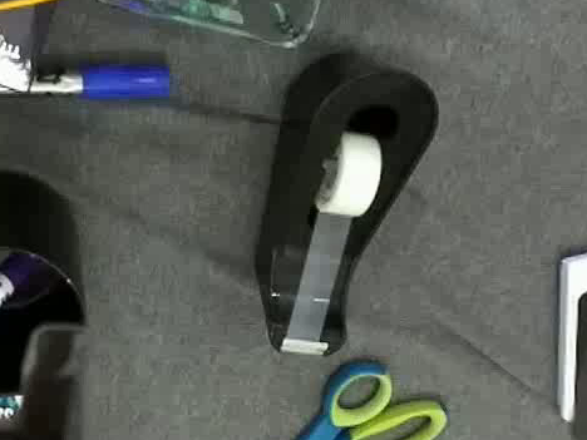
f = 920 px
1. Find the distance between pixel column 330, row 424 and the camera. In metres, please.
Close to 0.612 meters.
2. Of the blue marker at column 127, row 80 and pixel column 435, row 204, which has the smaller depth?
The blue marker at column 127, row 80 is the nearer one.
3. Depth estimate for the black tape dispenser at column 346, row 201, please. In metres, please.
0.480 meters.
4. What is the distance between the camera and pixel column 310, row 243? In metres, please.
About 0.494 meters.
